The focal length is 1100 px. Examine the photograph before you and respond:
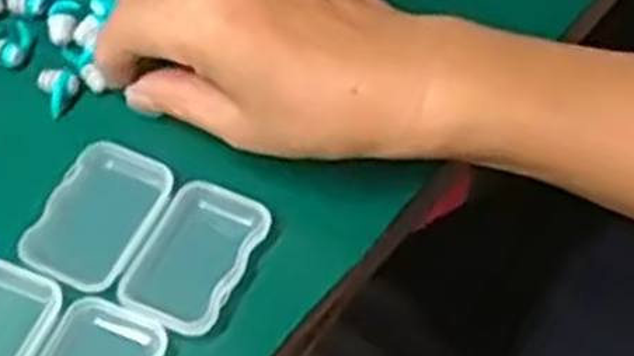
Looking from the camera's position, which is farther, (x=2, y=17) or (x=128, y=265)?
(x=2, y=17)

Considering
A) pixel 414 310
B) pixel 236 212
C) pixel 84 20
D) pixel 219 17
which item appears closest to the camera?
pixel 219 17

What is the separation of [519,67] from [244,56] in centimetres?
9.3

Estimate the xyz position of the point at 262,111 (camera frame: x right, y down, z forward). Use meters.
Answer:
(-0.018, -0.023, 0.377)

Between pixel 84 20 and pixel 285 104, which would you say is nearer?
pixel 285 104

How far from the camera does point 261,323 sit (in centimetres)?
39.3

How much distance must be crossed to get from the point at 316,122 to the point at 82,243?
9.7 cm

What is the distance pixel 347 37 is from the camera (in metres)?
0.37

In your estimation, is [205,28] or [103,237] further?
[103,237]

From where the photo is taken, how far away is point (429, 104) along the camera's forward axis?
37.1 centimetres

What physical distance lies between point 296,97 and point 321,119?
0.01 metres

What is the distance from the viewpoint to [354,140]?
37.6cm

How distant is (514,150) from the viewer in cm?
37.5

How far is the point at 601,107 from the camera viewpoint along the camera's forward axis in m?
0.37

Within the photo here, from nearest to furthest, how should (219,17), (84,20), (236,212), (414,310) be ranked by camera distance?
1. (219,17)
2. (236,212)
3. (84,20)
4. (414,310)

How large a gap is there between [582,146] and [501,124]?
2.9 cm

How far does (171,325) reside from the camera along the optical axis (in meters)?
0.38

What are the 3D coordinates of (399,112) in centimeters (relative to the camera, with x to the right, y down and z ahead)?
(2.8, -2.2, 37.1)

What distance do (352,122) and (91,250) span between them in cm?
10.7

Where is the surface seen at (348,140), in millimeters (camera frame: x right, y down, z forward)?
(11, -13, 376)

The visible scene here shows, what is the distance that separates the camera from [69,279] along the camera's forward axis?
1.286 ft

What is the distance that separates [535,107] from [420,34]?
46mm

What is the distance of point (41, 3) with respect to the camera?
0.46m
